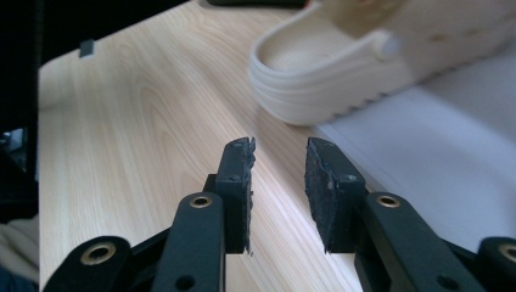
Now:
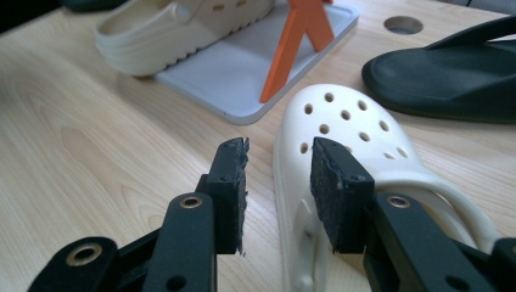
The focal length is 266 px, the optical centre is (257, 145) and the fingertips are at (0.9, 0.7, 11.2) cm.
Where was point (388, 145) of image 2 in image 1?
out of view
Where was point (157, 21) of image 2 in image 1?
[347, 57]
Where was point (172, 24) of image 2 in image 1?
[364, 63]
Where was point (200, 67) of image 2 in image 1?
[377, 122]
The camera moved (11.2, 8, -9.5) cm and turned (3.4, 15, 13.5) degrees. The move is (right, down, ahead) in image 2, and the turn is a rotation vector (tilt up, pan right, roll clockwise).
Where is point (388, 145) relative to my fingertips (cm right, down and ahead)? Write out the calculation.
In image 1: out of view, so can't triangulate
Estimated depth ≈ 16.8 cm
Right of the camera = (x - centre x) * depth / focal length = (388 - 257) * 16.8 / 266 = 8.3 cm
Down from the camera = (y - centre y) * depth / focal length = (145 - 145) * 16.8 / 266 = 0.0 cm
Offset = (right, down, depth) - fingertips = (8.3, 0.0, 16.8) - (0.9, 0.7, 11.2) = (7.4, -0.7, 5.6) cm
Between the fingers? no
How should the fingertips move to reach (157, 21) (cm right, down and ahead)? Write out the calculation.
In image 1: (347, 57)
Lens distortion: small
With the camera's turn undone = (347, 57) rotated by (-3.4, -15, -13.5) degrees = (254, 68)
Shift in x = 254 - 157 = 97 px
Pixels from centre = 254 - 257 = -3 px
Depth = (focal length * move right - pixels from centre * move ahead) / shift = (266 * 11.2 - (-3) * (-9.5)) / 97 = (2979.2 - 28.5) / 97 = 2950.7 / 97 = 30.4 cm
Right of the camera ≈ -11.5 cm
Down from the camera ≈ -14.4 cm
Offset = (right, down, depth) - fingertips = (-11.5, -14.4, 30.4) - (0.9, 0.7, 11.2) = (-12.4, -15.1, 19.2) cm
Between the fingers? no
